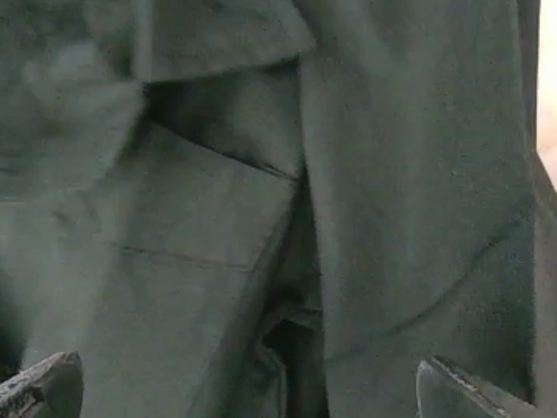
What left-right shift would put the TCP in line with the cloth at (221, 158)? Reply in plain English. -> The side-to-side move that centers the gripper on the cloth at (221, 158) is 10 mm left.
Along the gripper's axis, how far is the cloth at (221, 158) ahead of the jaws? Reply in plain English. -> Moving straight along its axis, the tool tip reaches the level of the cloth at (221, 158) after 64 mm.
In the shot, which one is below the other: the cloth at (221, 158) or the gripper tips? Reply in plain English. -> The gripper tips appear below the cloth at (221, 158) in the shot.
